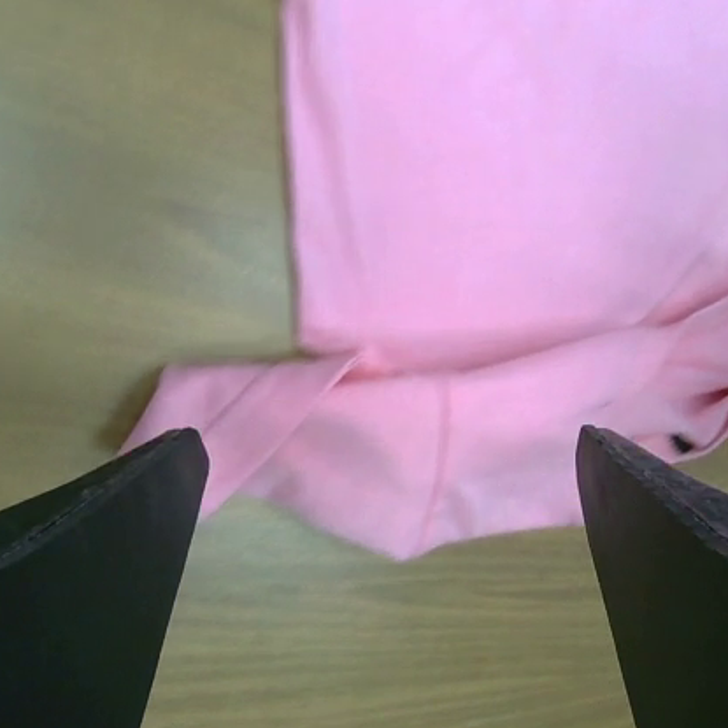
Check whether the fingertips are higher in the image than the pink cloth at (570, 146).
Nope
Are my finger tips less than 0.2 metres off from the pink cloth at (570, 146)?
Nope
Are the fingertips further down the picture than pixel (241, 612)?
Nope
